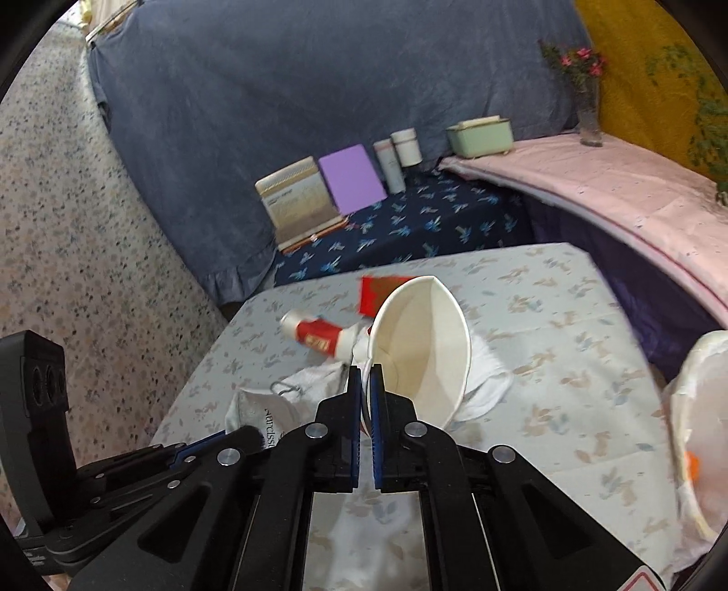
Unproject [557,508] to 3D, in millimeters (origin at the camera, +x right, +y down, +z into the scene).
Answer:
(45, 47, 41)

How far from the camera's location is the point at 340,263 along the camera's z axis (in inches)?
24.79

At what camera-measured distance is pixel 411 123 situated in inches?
31.70

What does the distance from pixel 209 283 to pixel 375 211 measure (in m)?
0.60

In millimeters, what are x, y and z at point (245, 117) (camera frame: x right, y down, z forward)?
(-378, -587, 679)

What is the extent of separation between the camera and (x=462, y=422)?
226 mm

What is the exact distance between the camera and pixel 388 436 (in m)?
0.08

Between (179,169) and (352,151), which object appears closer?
(179,169)

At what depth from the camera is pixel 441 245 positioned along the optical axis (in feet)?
2.20

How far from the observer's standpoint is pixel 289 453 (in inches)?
2.64

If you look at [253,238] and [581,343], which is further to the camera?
[253,238]

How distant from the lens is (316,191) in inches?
34.16

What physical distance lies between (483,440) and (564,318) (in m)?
0.17

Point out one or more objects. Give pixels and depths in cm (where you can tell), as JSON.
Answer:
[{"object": "floral tablecloth", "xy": [546, 318], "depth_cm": 27.5}, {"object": "red-and-white paper cup", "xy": [420, 345], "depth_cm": 15.7}, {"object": "pale plastic bag", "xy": [696, 409]}]

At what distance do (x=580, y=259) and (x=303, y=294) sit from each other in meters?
0.48

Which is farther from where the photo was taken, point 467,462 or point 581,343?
point 581,343

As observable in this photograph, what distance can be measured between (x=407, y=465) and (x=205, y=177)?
948 millimetres

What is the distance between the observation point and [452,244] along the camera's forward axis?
2.232ft
